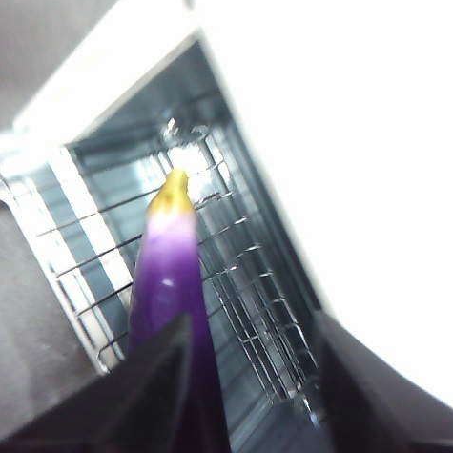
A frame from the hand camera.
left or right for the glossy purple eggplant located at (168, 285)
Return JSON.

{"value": "left"}

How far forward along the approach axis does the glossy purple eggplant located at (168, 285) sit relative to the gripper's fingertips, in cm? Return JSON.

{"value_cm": 9.2}

